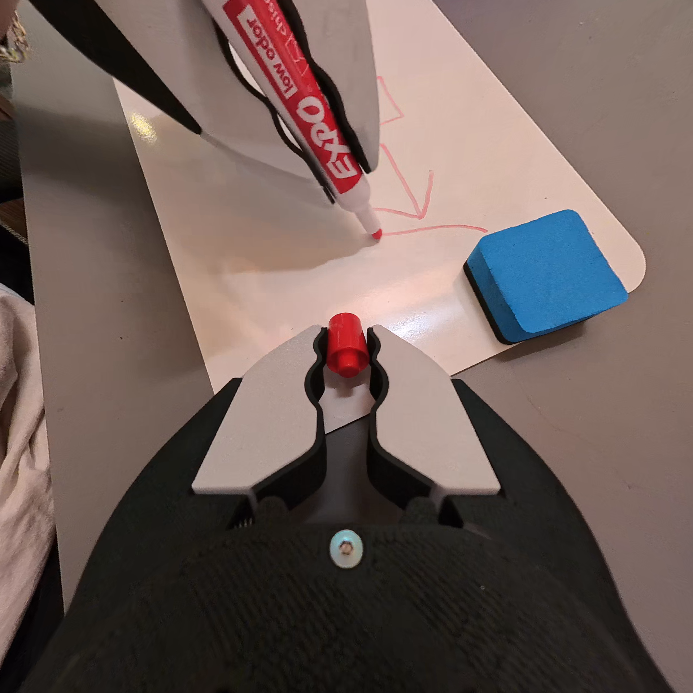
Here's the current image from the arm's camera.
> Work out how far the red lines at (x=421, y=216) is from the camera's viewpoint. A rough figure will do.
From the viewpoint of this photo, the red lines at (x=421, y=216) is 0.17 m away.
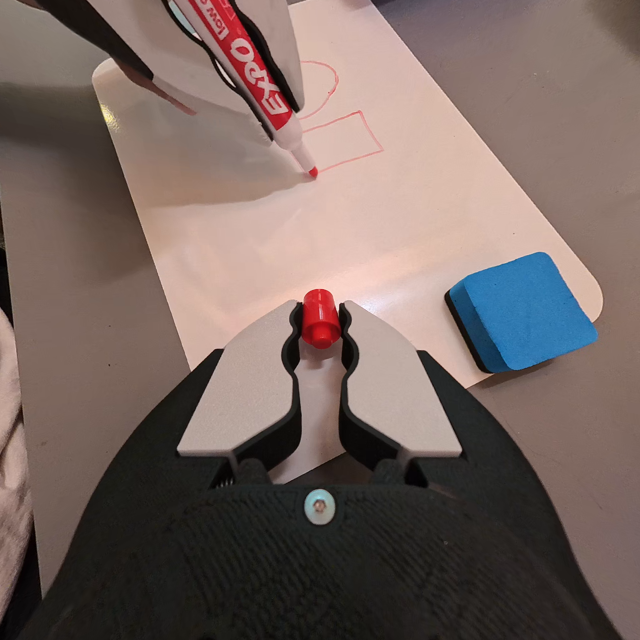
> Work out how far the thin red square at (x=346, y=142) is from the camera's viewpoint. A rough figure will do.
From the viewpoint of this photo, the thin red square at (x=346, y=142) is 0.19 m away.
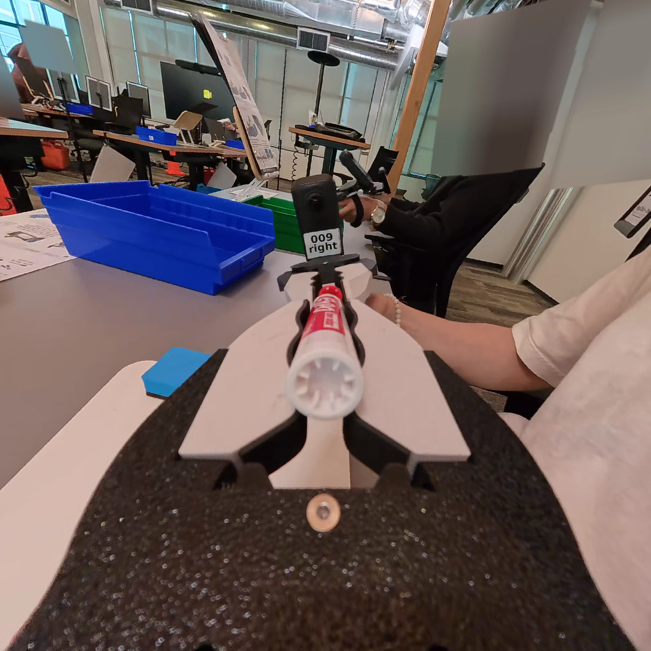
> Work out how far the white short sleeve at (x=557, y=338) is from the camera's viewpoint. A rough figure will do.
From the viewpoint of this photo, the white short sleeve at (x=557, y=338) is 0.34 m away.
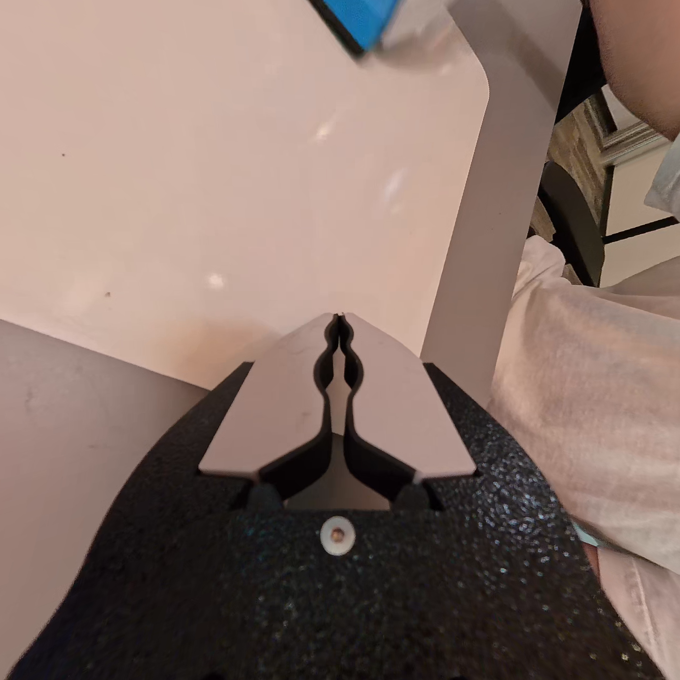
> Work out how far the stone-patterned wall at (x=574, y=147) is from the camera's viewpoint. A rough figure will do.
From the viewpoint of this photo, the stone-patterned wall at (x=574, y=147) is 2.46 m away.
